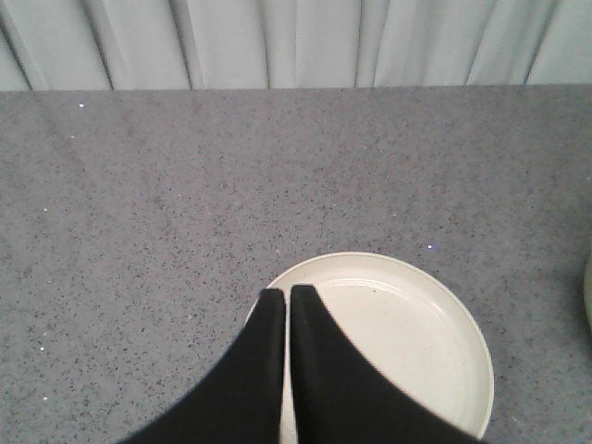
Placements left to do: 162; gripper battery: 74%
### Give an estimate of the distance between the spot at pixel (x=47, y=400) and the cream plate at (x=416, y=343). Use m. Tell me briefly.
Roughly 0.306 m in a straight line.

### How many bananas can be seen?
There are no bananas in view.

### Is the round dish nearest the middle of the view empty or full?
Empty

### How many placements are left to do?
There are 162 placements left to do.

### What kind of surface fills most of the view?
It is a dark grey, speckled countertop or tabletop.

